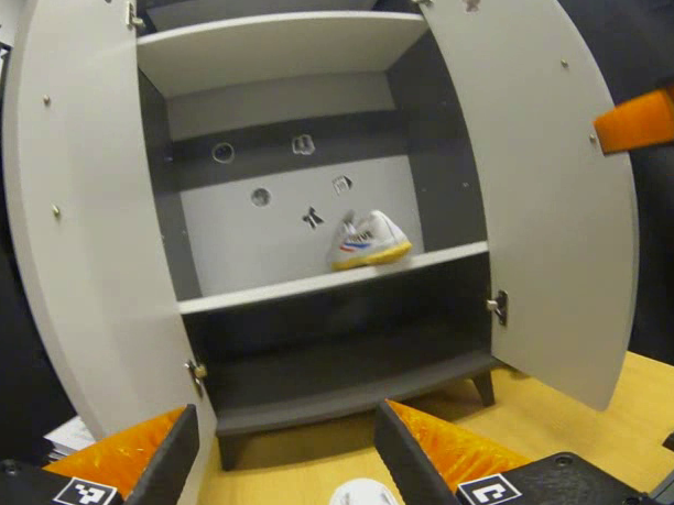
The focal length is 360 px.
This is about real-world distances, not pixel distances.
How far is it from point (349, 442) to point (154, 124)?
2.097 ft

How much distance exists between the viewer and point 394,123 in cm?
66.3

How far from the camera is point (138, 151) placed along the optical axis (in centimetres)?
32.9

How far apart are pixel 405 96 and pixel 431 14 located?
0.664ft

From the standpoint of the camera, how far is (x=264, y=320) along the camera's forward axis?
2.071ft

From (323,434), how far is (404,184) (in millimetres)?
544

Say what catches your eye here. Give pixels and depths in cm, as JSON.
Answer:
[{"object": "shoe cabinet", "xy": [297, 331], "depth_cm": 64.9}]

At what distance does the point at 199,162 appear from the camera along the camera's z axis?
0.581m

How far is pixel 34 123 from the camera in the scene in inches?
5.42

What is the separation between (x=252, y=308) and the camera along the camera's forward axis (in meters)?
0.626

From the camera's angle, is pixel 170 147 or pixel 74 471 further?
pixel 170 147

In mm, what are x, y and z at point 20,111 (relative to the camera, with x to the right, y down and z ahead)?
(-174, -93, 121)

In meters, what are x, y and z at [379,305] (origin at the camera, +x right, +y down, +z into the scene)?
(0.085, 0.118, 0.687)

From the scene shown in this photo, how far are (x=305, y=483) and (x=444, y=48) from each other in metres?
0.749

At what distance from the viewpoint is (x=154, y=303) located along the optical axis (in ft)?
1.028

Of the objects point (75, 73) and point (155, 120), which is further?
point (155, 120)

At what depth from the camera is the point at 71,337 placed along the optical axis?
0.513 feet

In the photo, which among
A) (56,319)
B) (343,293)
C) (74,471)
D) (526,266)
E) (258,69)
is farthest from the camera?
(343,293)
